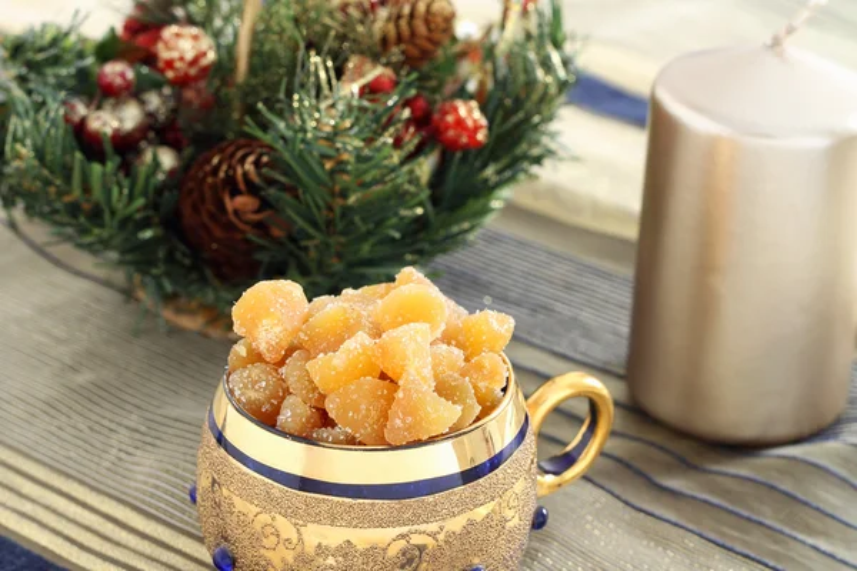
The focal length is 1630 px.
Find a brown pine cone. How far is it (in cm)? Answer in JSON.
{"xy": [229, 207], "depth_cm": 52.3}
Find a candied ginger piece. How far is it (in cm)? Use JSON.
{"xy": [270, 316], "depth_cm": 41.1}
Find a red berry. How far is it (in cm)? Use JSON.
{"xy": [184, 54], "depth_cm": 55.3}
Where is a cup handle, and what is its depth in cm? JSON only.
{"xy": [583, 438], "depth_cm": 46.9}
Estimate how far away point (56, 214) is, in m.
0.535
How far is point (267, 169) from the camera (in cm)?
51.3
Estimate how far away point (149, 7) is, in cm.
60.3
